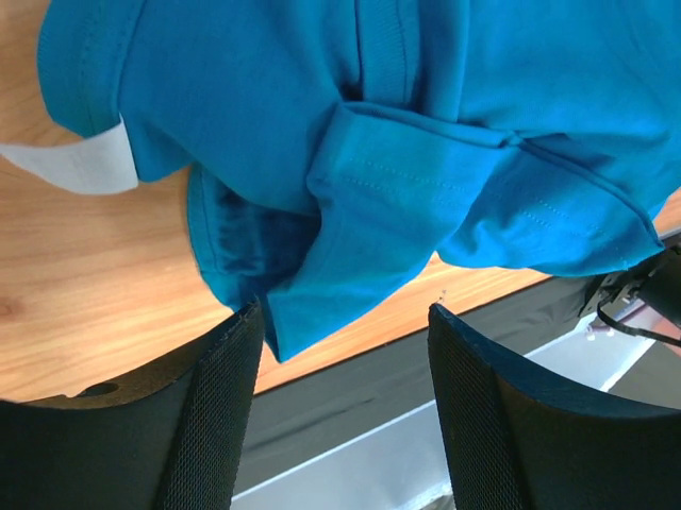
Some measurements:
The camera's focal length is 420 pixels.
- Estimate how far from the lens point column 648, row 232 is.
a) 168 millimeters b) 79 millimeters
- a
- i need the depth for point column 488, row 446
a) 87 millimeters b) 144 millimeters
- a
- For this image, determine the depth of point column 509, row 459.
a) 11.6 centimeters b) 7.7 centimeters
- b
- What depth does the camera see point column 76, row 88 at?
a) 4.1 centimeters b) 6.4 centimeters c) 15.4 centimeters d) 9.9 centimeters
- d
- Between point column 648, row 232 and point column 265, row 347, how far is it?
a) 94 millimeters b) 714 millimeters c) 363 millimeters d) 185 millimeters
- d
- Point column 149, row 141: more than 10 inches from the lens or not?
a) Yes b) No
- b
